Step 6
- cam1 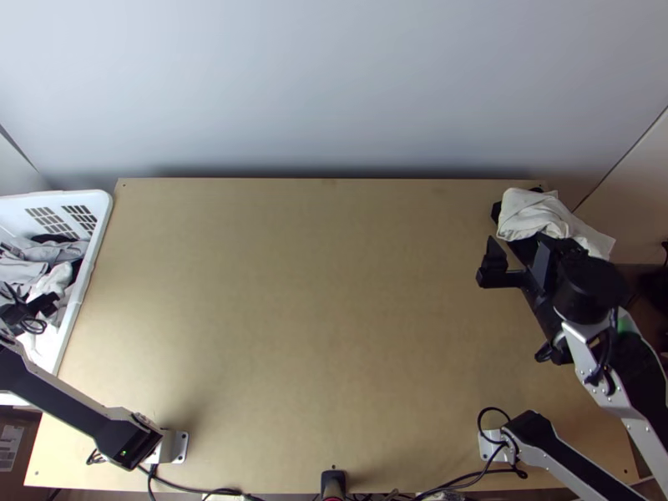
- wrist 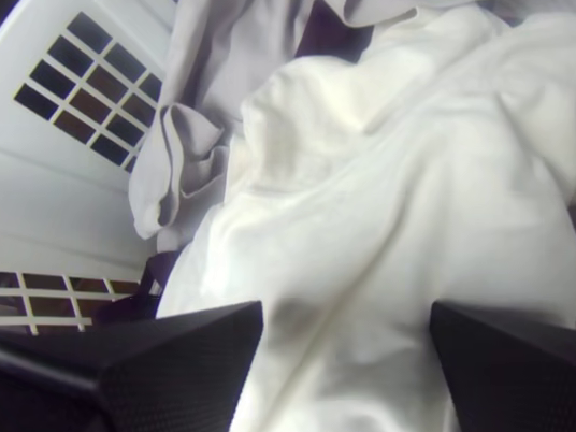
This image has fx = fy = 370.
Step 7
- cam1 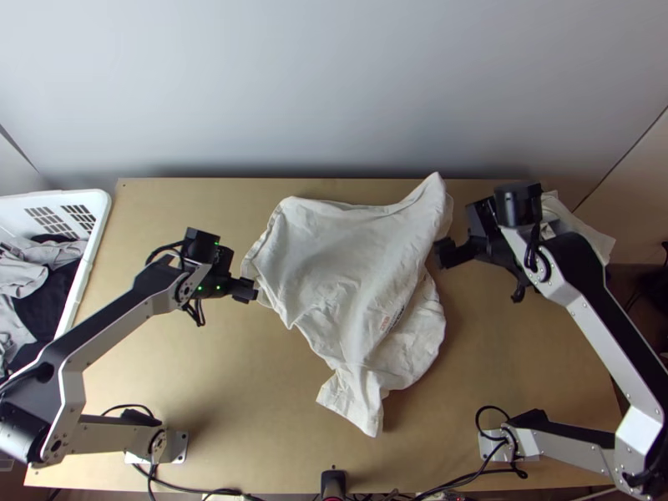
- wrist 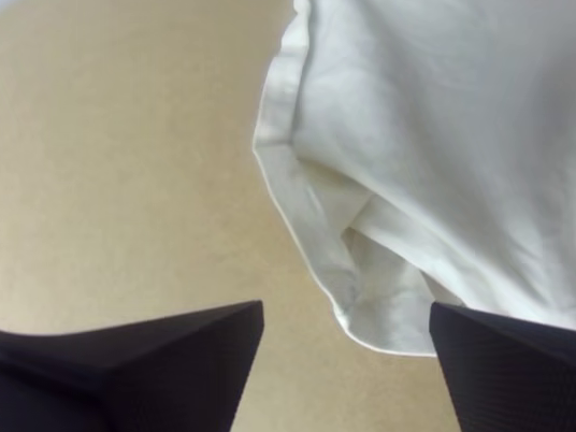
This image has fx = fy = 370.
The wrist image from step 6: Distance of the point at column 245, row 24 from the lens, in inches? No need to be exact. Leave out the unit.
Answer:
10
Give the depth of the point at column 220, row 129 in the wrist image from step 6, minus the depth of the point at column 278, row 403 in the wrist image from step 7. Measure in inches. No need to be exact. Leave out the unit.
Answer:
4
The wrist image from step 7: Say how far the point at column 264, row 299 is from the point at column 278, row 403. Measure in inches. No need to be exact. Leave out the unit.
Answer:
2
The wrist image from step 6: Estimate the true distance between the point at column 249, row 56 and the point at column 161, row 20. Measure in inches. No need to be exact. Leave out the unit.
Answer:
3
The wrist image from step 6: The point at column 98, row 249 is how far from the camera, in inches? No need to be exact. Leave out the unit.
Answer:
11
